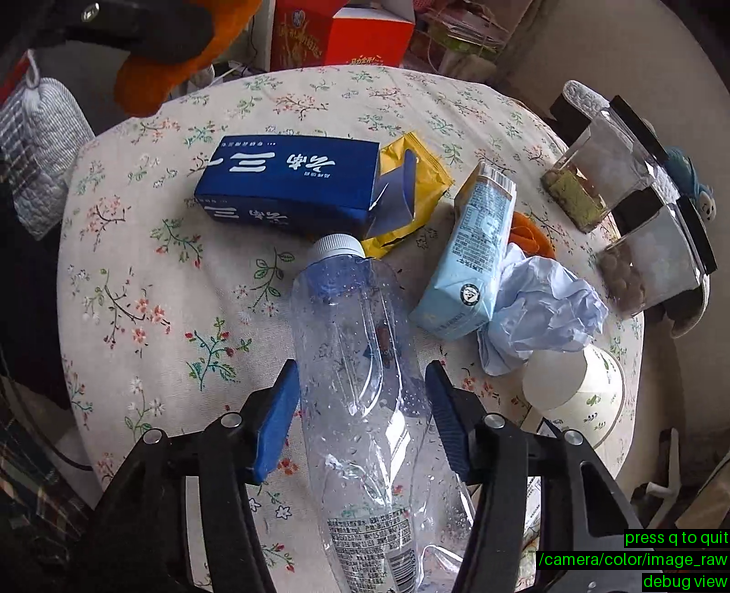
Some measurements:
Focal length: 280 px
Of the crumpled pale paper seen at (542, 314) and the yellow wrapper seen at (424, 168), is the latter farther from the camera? Yep
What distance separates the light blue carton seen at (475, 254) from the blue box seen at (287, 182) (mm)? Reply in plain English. I get 105 millimeters.
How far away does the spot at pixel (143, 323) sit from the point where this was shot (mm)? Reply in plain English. About 134 millimeters.
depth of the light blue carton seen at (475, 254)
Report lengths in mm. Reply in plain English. Roughly 135 millimeters.
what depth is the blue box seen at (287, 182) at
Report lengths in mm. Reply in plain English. About 136 millimeters from the camera.
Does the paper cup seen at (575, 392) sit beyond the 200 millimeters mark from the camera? Nope
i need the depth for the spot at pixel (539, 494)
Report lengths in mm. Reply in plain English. Roughly 132 millimeters.
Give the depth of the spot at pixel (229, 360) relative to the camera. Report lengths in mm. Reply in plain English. About 143 millimeters from the camera.
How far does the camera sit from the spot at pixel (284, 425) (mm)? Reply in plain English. Close to 87 millimeters.
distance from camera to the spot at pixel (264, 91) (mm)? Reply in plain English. 231 millimeters, roughly.
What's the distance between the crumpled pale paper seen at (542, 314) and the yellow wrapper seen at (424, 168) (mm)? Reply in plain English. My estimate is 143 millimeters.
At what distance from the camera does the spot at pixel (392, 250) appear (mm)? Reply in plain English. Roughly 191 millimeters.
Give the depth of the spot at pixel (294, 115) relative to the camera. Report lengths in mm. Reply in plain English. It's roughly 222 millimeters from the lens.
